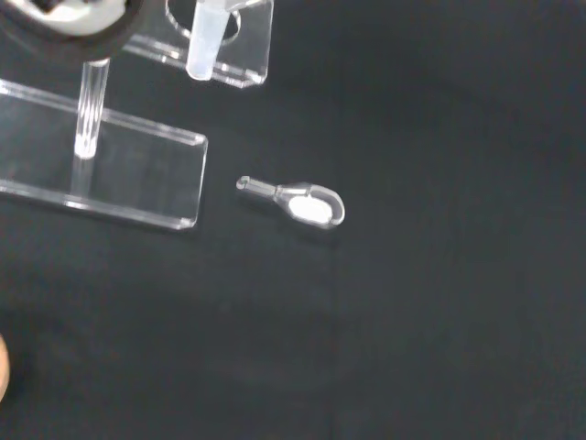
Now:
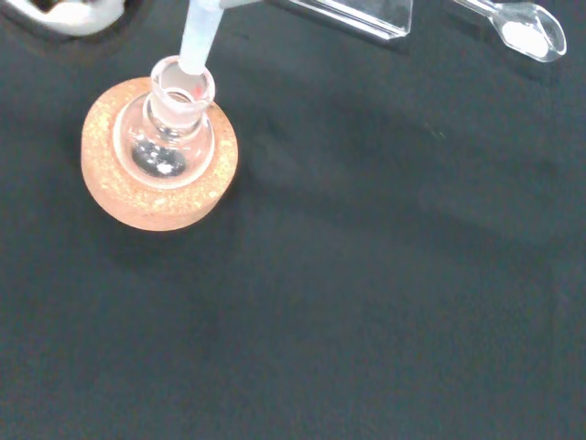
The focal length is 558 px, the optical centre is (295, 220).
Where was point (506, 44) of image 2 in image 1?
[292, 217]
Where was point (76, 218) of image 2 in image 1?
out of view
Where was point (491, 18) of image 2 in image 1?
[275, 199]
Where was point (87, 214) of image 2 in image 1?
out of view
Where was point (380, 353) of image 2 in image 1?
out of view
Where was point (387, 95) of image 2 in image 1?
[180, 277]
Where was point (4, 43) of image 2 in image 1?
out of view
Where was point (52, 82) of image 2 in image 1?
out of view
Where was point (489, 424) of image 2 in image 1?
out of view
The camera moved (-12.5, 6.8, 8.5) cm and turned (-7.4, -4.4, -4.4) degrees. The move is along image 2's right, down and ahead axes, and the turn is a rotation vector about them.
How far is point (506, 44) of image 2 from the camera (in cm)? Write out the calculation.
In image 1: (292, 217)
Lens distortion: small
With the camera's turn undone = (292, 217) rotated by (7.4, 4.4, 4.4) degrees = (338, 146)
Disparity in x = 338 − 506 = -168 px
Pixels from centre = 338 − 295 = 43 px
Depth = (focal length × move right − pixels from centre × move ahead) ÷ disparity = (558 × (-12.5) − 43 × 8.5) ÷ (-168) = (-6975 − 365.5) ÷ (-168) = -7340.5 ÷ (-168) = 43.7 cm
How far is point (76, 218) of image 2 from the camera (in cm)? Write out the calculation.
In image 1: out of view, so can't triangulate
Estimated depth ≈ 29.0 cm
